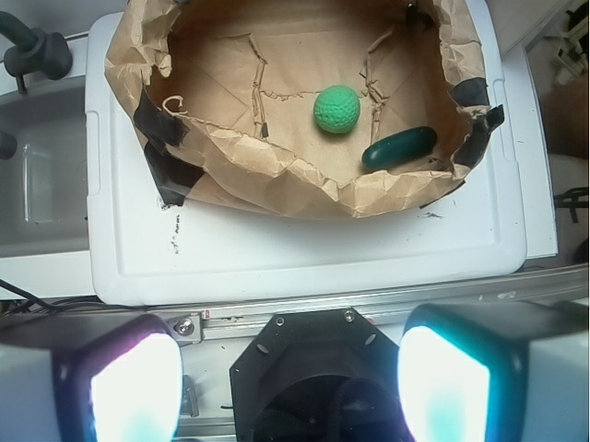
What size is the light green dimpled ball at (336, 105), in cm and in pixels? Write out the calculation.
Actual span ≈ 4.0 cm
Endpoints: (336, 86), (336, 133)
Span in the image = 133 - 86 = 47 px
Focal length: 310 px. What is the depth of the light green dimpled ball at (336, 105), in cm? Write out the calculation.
Depth = focal length * actual span / span in the image = 310 * 4.0 / 47 = 26.4 cm
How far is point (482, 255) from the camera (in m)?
0.274
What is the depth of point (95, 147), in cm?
28.9
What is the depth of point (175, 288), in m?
0.280
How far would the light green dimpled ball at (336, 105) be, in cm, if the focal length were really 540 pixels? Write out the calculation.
Depth = focal length * actual span / span in the image = 540 * 4.0 / 47 = 46.0 cm
